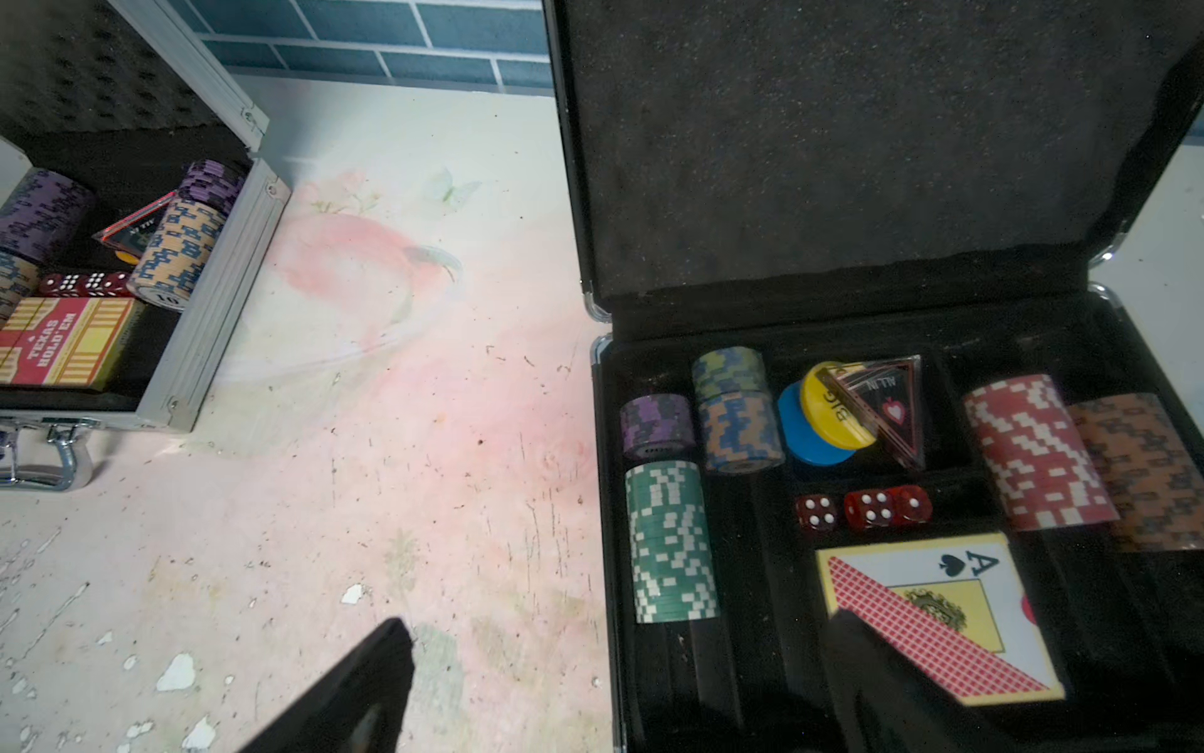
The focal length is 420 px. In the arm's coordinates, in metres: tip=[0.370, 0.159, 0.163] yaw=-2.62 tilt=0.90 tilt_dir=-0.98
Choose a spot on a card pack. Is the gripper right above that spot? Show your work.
Card pack: pixel (939, 614)
Spot straight below the gripper: (624, 607)
Error right in the image ≈ 0.146 m
Error up in the image ≈ 0.000 m
Image right, in the arm's axes = (cos(yaw), sin(yaw)) = (cos(-2.62), sin(-2.62)) = (-0.867, -0.498)
Image up, in the arm's axes = (-sin(yaw), cos(yaw)) = (0.498, -0.867)
Move = error right · image right + error up · image up = 0.146 · (-0.867, -0.498) + 0.000 · (0.498, -0.867) = (-0.127, -0.073) m
Goal = tip + move = (0.370, 0.159) + (-0.127, -0.073) = (0.243, 0.086) m
Length of the move = √((-0.127)² + (-0.073)²) = 0.146 m
Lined up (within 0.02 m)? 0.146 ≥ 0.02, so no
